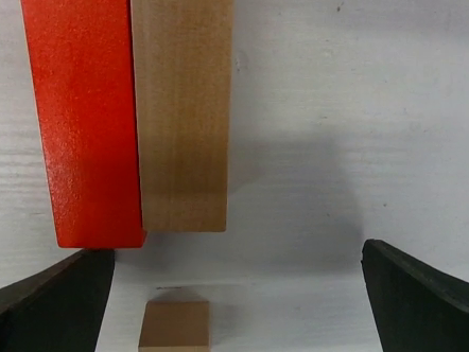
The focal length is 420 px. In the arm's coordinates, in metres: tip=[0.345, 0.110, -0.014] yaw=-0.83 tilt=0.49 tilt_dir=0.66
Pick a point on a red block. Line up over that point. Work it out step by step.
Red block: pixel (83, 105)
Spot straight below the gripper: (240, 236)
Offset right in the picture ≈ -0.041 m
Offset up in the picture ≈ 0.053 m
Picture right, in the arm's axes = (cos(yaw), sin(yaw)) = (cos(-0.83), sin(-0.83)) = (0.675, -0.738)
Picture up, in the arm's axes = (-sin(yaw), cos(yaw)) = (0.738, 0.675)
Move = offset right × picture right + offset up × picture up = -0.041 × (0.675, -0.738) + 0.053 × (0.738, 0.675) = (0.011, 0.066) m
Goal = tip + move = (0.345, 0.110) + (0.011, 0.066) = (0.356, 0.176) m
Length of the move = √(0.011² + 0.066²) = 0.067 m
Lined up to begin with (within 0.02 m)? 0.067 ≥ 0.02, so no
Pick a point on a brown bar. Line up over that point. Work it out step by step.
Brown bar: pixel (180, 89)
Spot straight below the gripper: (240, 236)
Offset right in the picture ≈ -0.016 m
Offset up in the picture ≈ 0.057 m
Picture right, in the arm's axes = (cos(yaw), sin(yaw)) = (cos(-0.83), sin(-0.83)) = (0.675, -0.738)
Picture up, in the arm's axes = (-sin(yaw), cos(yaw)) = (0.738, 0.675)
Move = offset right × picture right + offset up × picture up = -0.016 × (0.675, -0.738) + 0.057 × (0.738, 0.675) = (0.031, 0.050) m
Goal = tip + move = (0.345, 0.110) + (0.031, 0.050) = (0.376, 0.160) m
Length of the move = √(0.031² + 0.050²) = 0.059 m
Lined up to begin with (within 0.02 m)? 0.059 ≥ 0.02, so no
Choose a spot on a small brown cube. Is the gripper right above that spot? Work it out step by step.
Small brown cube: pixel (175, 349)
Spot straight below the gripper: (240, 236)
Offset right in the picture ≈ -0.023 m
Offset up in the picture ≈ -0.031 m
Picture right, in the arm's axes = (cos(yaw), sin(yaw)) = (cos(-0.83), sin(-0.83)) = (0.675, -0.738)
Picture up, in the arm's axes = (-sin(yaw), cos(yaw)) = (0.738, 0.675)
Move = offset right × picture right + offset up × picture up = -0.023 × (0.675, -0.738) + (-0.031) × (0.738, 0.675) = (-0.038, -0.004) m
Goal = tip + move = (0.345, 0.110) + (-0.038, -0.004) = (0.307, 0.106) m
Length of the move = √((-0.038)² + (-0.004)²) = 0.038 m
Lined up (within 0.02 m)? 0.038 ≥ 0.02, so no
